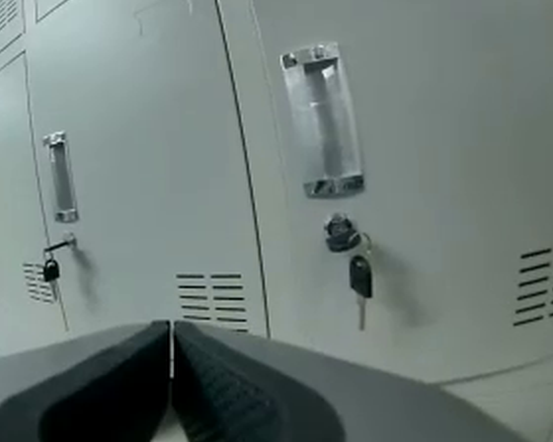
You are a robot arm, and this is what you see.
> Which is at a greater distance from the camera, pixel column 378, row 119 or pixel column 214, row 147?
pixel column 214, row 147
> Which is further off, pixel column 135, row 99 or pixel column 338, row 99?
pixel column 135, row 99
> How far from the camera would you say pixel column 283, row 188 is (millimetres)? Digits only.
251
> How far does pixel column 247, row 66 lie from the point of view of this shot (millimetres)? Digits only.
232
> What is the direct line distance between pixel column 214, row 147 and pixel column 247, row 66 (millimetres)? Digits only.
76
